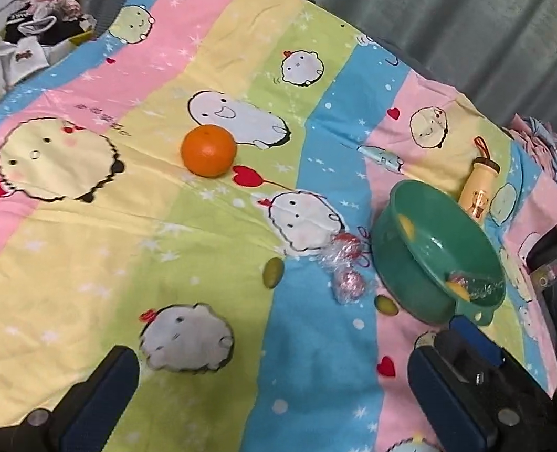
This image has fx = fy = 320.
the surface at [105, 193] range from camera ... 29 cm
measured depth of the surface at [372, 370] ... 28 cm
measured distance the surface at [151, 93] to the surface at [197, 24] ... 18 cm
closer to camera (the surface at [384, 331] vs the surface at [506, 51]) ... The surface at [384, 331]
